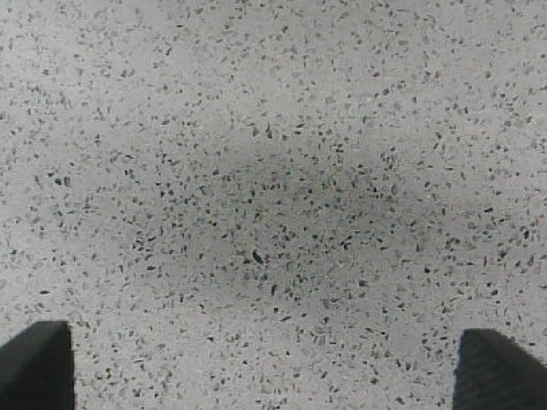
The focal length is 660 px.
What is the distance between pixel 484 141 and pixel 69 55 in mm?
171

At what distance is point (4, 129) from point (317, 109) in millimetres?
127

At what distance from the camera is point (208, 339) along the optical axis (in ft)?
0.794

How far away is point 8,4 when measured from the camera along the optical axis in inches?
11.20

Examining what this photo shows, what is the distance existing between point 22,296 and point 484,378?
19.0cm

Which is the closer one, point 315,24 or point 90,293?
point 90,293

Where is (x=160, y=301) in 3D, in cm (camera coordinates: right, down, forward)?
(-4.2, 3.6, 24.7)

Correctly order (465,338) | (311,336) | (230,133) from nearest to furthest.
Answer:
(465,338), (311,336), (230,133)

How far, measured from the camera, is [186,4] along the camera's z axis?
0.911 ft

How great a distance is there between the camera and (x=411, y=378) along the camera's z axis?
23.3cm

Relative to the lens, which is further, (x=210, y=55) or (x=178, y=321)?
(x=210, y=55)

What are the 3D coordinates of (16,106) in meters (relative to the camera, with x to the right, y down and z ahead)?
(-0.105, -0.040, 0.272)

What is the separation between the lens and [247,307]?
24.4 centimetres

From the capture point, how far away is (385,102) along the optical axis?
0.259m

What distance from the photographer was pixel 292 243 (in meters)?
0.248

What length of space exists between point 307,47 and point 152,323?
12.4 centimetres

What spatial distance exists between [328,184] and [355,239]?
0.078 ft

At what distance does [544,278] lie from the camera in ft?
0.779

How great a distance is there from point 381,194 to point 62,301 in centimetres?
12.7

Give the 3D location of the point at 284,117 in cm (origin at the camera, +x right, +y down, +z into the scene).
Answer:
(0.4, -3.4, 26.2)

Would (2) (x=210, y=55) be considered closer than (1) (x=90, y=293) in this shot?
No

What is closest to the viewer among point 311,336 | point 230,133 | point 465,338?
point 465,338

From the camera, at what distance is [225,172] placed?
0.846 ft
